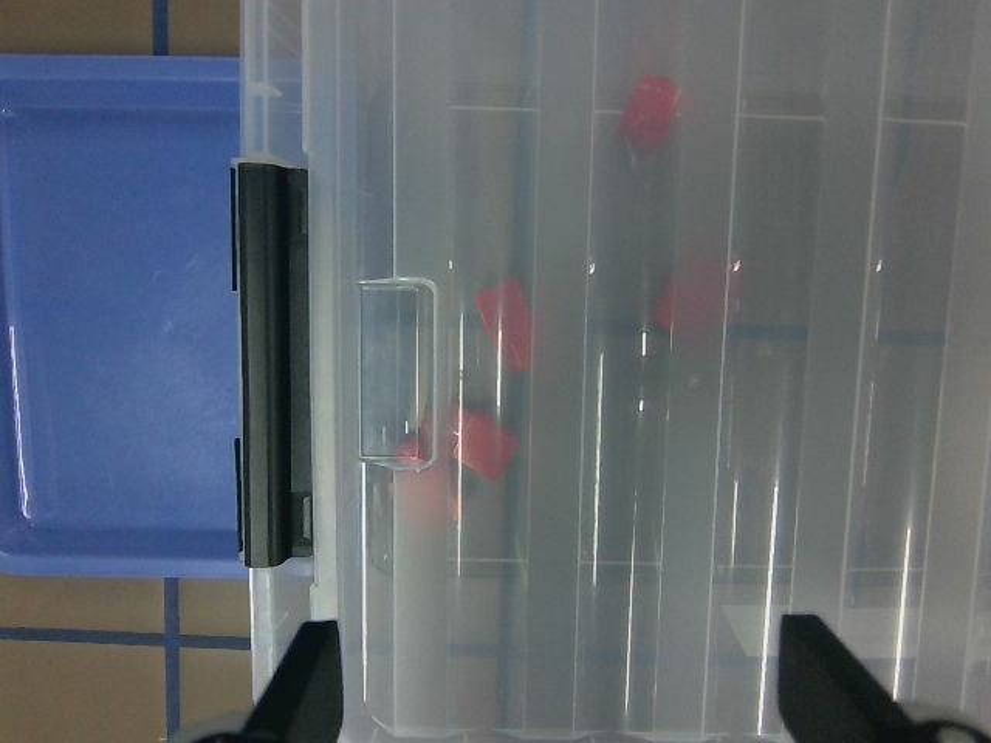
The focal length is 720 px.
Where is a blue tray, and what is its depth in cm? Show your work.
Location: (118, 146)
Edges: (122, 58), (122, 575)
Span in pixels = 575 − 58 = 517 px
Physical span ≈ 32.7 cm
Distance = focal length × physical span / span in pixels = 720 × 32.7 / 517 = 45.5 cm
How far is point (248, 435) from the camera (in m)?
0.298
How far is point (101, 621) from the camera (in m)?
0.502
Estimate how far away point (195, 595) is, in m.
0.499
